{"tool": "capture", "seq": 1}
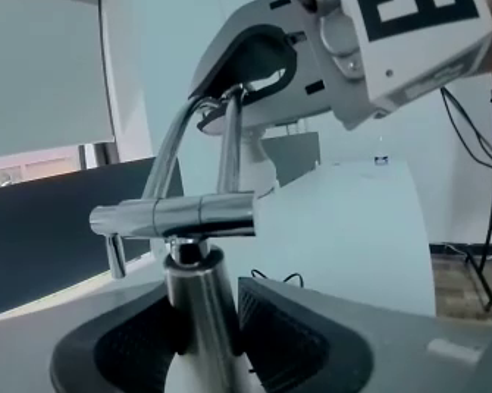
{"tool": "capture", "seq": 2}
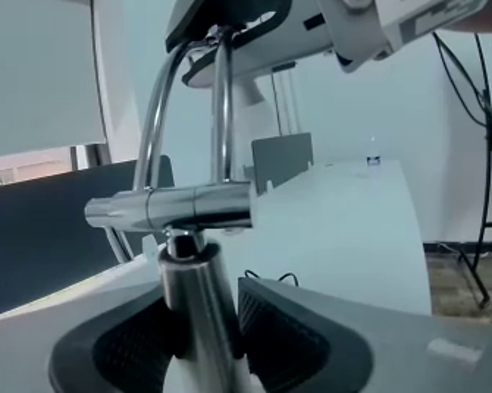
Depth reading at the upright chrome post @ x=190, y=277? Around 8.4 centimeters.
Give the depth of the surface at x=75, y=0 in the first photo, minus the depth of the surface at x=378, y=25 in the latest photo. 39.1 centimeters.
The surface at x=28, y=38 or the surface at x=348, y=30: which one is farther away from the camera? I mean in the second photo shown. The surface at x=28, y=38.
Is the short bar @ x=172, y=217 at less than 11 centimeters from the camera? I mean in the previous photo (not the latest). Yes.
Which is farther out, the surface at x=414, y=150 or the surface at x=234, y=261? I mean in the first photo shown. The surface at x=414, y=150.
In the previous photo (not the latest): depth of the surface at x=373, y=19 Around 7.7 centimeters.
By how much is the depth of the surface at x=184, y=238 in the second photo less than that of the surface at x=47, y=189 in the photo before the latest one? 25.5 centimeters.
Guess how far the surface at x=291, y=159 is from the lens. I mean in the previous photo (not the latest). Around 116.1 centimeters.
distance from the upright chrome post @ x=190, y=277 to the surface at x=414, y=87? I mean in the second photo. Around 173.9 centimeters.
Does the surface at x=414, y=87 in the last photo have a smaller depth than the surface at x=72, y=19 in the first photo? No.
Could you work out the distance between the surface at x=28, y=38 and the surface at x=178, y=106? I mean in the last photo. Around 56.7 centimeters.
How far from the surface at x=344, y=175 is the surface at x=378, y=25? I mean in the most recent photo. Around 116.3 centimeters.
